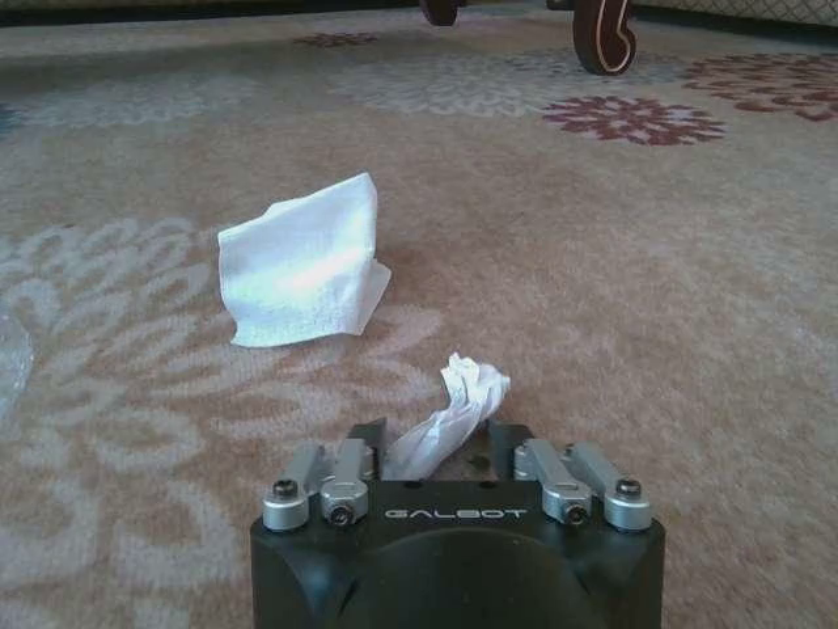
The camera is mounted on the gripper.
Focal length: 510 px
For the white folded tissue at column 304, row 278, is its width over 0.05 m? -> Yes.
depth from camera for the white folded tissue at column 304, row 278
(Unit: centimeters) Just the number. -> 28.5
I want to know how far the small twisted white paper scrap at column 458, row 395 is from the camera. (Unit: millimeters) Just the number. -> 226
